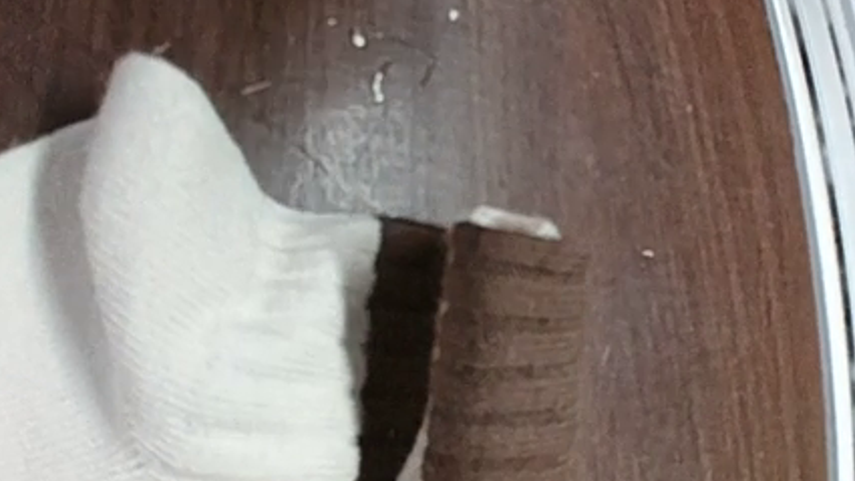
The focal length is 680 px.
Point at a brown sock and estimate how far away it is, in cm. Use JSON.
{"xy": [511, 318], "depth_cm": 8.5}
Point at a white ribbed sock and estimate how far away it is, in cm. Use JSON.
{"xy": [91, 353], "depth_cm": 7.5}
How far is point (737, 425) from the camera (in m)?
0.149
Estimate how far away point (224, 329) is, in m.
0.084
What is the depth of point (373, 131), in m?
0.109
